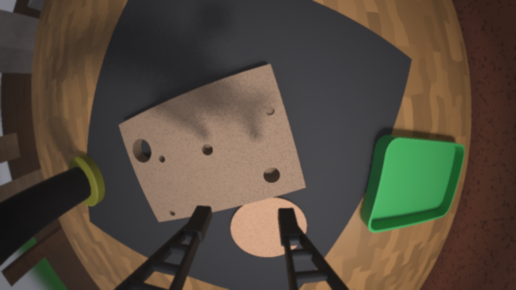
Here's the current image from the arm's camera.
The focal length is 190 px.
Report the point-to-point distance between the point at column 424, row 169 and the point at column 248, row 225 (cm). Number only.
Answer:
28.9
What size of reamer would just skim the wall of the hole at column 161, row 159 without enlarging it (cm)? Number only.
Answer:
0.9
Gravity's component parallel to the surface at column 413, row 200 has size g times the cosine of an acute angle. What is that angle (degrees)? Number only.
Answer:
90
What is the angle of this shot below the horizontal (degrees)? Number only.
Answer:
79
